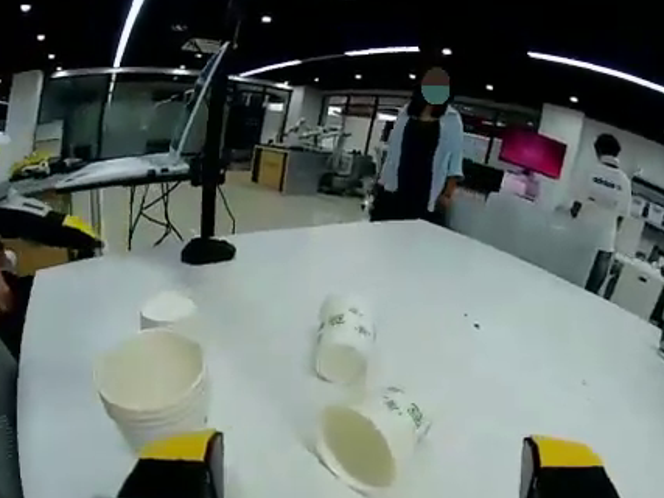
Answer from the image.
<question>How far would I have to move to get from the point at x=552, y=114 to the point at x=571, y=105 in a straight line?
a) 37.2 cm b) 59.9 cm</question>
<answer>a</answer>
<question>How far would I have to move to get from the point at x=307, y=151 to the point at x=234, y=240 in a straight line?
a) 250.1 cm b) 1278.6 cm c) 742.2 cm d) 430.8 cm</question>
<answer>d</answer>
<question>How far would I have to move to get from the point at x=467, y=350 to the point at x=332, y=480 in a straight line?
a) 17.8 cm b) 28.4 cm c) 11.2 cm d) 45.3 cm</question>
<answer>b</answer>
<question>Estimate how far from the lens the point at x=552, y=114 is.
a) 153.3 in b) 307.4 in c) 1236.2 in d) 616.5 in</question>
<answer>a</answer>
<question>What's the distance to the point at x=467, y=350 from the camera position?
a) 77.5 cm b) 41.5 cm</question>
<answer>b</answer>
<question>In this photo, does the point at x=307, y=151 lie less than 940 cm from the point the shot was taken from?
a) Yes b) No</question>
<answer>a</answer>
